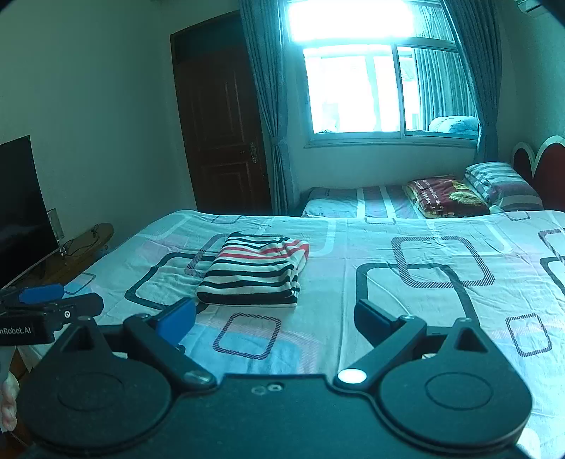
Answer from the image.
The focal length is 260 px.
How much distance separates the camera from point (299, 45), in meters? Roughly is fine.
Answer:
1.82 meters.
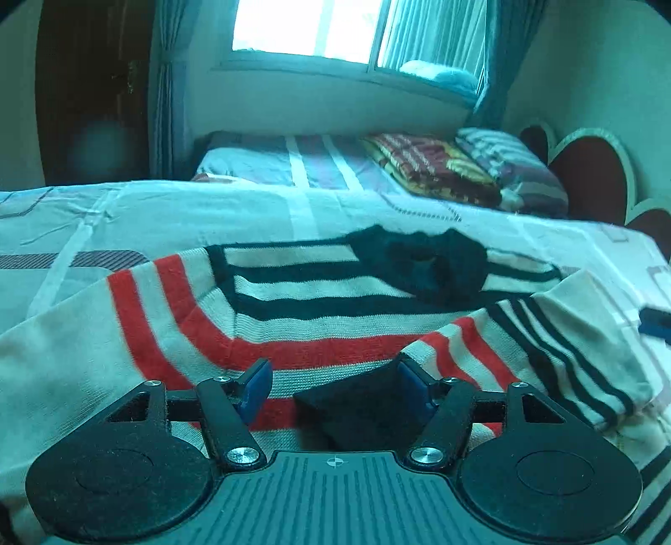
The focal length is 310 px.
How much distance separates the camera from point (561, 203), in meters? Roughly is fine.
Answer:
1.27 meters.
